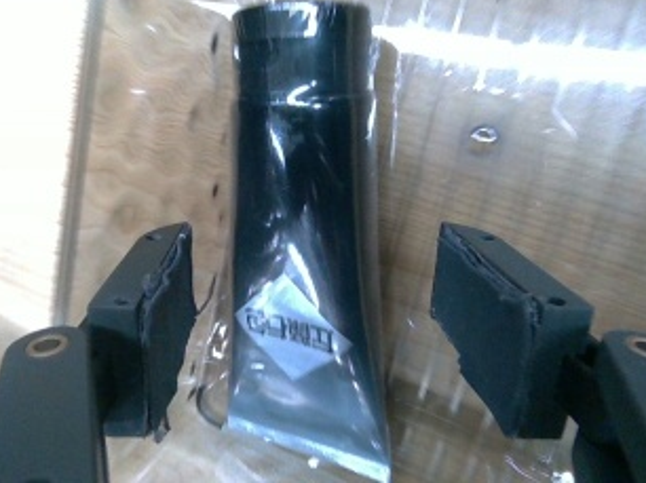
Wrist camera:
Operator: 5 cm of clearance, enough for the grey diamond label? Answer yes or no.
Robot: yes
Operator: Need depth of the grey diamond label from the camera. Roughly is fine.
Robot: The distance from the camera to the grey diamond label is 14 cm.
Operator: The black squeeze tube @ (307, 372) and the grey diamond label @ (281, 319): distance? Roughly is fine.
Robot: The distance from the black squeeze tube @ (307, 372) to the grey diamond label @ (281, 319) is 2 cm.
